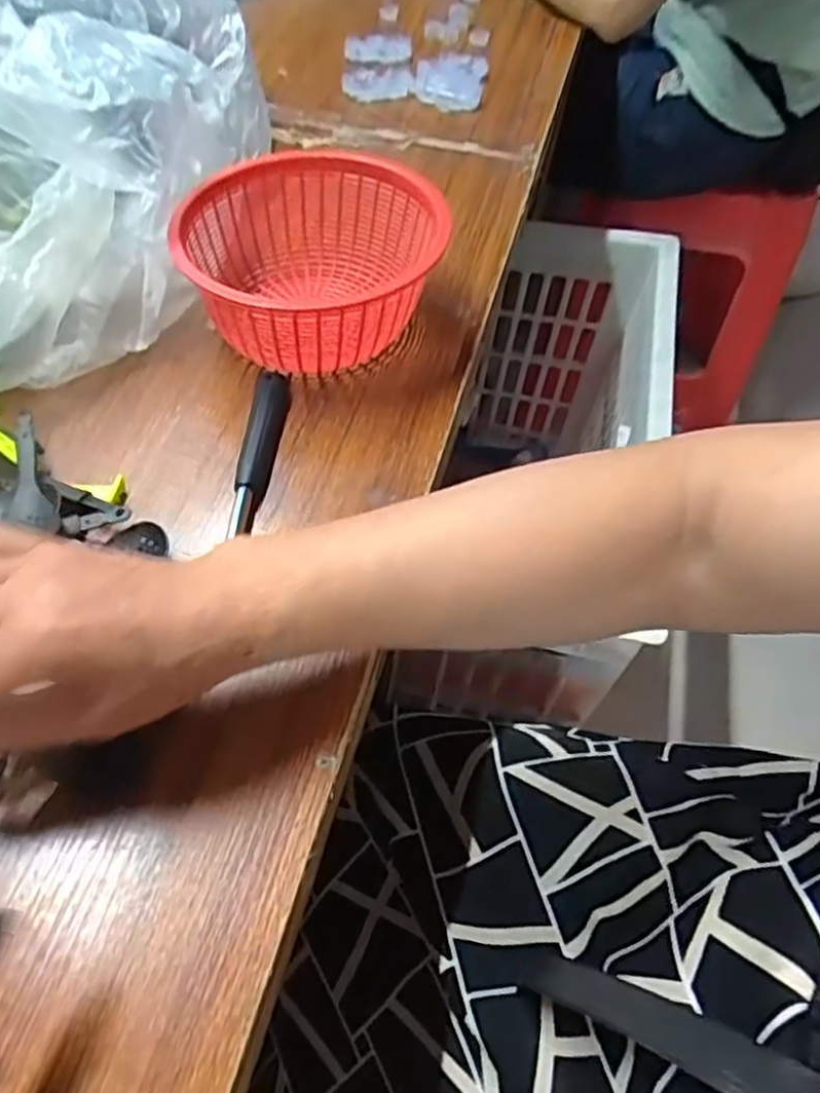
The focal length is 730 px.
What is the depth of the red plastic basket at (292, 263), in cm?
51.8
